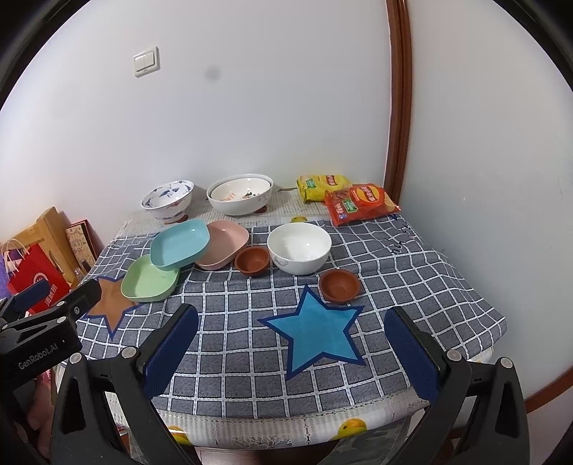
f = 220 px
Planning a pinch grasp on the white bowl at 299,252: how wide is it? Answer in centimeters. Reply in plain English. The width across the white bowl at 299,252 works out to 12.5cm.
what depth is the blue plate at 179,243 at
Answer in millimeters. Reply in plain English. Seen from the camera, the blue plate at 179,243 lies at a depth of 468mm.
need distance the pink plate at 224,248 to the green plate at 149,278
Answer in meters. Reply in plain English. The straight-line distance between the pink plate at 224,248 and the green plate at 149,278 is 0.193m.
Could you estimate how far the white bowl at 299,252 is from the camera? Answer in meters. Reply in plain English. The white bowl at 299,252 has a depth from the camera of 0.460m.
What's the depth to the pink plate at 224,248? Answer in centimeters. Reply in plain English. The pink plate at 224,248 sits 49.6cm from the camera.
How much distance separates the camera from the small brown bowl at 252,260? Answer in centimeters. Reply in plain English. In camera coordinates, the small brown bowl at 252,260 has a depth of 45.5cm.
